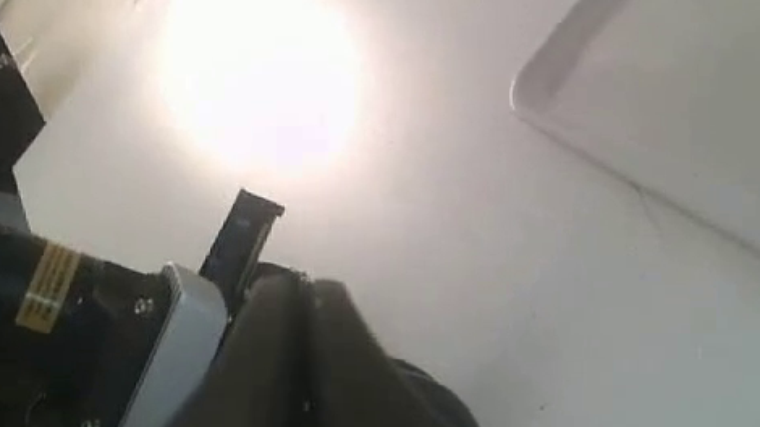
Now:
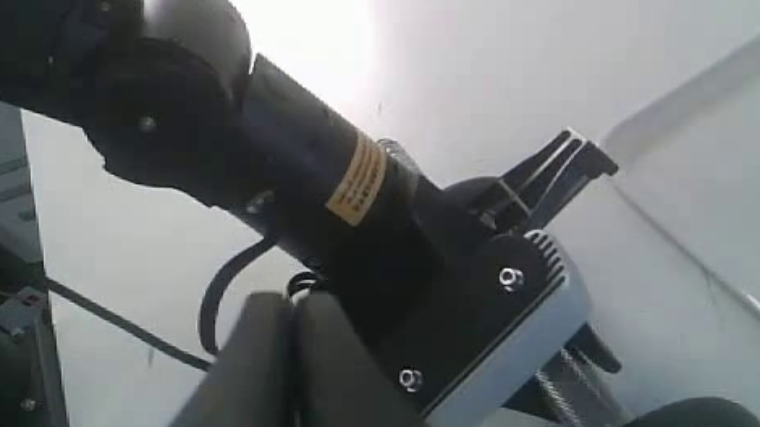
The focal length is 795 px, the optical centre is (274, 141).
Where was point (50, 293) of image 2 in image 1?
hidden
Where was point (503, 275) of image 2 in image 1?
moved
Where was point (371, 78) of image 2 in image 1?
[312, 97]
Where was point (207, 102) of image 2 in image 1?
moved
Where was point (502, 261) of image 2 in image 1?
moved
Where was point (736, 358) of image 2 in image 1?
[679, 263]
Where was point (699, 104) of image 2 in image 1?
[601, 21]
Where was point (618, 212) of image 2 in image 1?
[546, 152]
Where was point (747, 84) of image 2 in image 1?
out of view
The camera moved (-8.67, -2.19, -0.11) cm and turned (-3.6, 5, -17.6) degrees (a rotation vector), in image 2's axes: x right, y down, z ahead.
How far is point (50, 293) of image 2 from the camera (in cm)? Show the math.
Same point in image 1: hidden, so can't triangulate
Estimated depth ~ 62.0 cm
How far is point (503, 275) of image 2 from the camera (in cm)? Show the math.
Same point in image 1: it moved, so can't triangulate
Estimated depth ~ 27.1 cm
